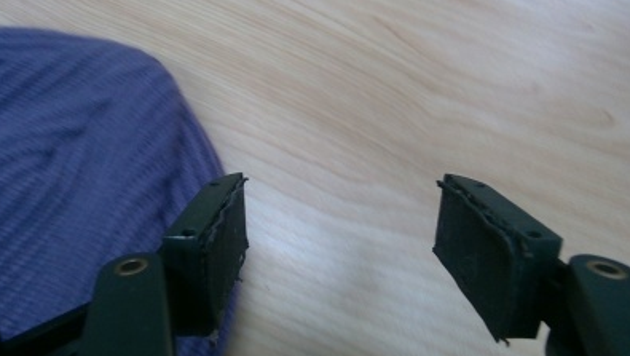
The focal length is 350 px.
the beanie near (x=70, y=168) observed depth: 14 cm.
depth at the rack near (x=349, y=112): No rack visible.
